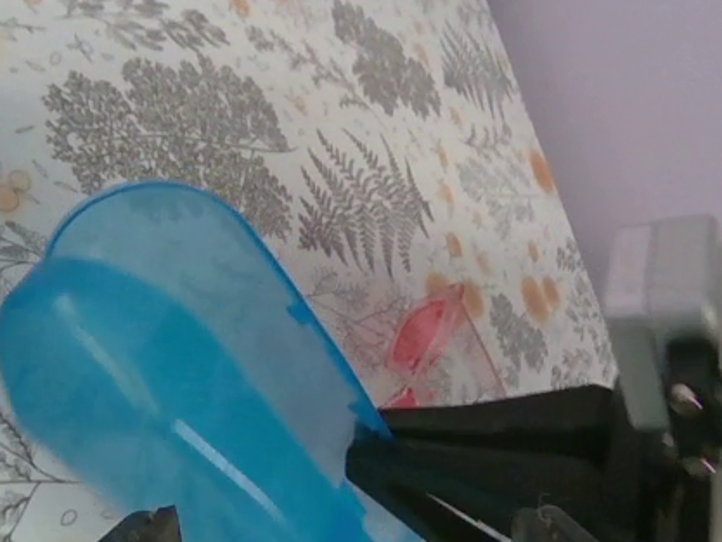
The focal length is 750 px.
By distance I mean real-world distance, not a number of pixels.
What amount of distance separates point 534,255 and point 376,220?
22.9cm

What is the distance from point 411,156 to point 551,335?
20.0 centimetres

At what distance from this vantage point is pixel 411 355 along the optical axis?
1.446 feet

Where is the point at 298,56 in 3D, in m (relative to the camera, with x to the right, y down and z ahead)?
(-0.039, -0.134, 0.467)

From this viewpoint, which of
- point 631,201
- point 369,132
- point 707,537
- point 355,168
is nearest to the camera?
point 707,537

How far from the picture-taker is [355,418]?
234 mm

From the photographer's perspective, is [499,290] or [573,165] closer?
[499,290]

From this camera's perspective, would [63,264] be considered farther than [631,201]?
No

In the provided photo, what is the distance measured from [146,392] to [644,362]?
106mm

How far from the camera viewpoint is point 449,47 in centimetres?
66.8

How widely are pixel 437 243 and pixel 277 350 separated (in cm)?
33.2

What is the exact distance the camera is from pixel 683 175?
74.0cm

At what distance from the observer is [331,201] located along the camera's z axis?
0.439 meters

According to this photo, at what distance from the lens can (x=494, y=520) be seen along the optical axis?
0.208m

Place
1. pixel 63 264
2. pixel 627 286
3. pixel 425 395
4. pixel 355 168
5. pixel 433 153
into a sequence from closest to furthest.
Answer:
1. pixel 63 264
2. pixel 627 286
3. pixel 425 395
4. pixel 355 168
5. pixel 433 153

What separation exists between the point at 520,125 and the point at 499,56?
3.23 inches

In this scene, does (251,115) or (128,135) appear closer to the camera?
(128,135)

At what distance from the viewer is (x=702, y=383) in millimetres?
161

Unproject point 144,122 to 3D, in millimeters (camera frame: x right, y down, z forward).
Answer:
(-100, -69, 343)

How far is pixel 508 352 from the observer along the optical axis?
1.815 ft

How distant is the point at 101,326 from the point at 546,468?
131 mm

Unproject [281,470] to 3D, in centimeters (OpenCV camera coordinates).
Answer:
(-1.7, 4.3, 16.0)

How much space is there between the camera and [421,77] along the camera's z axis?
1.964ft
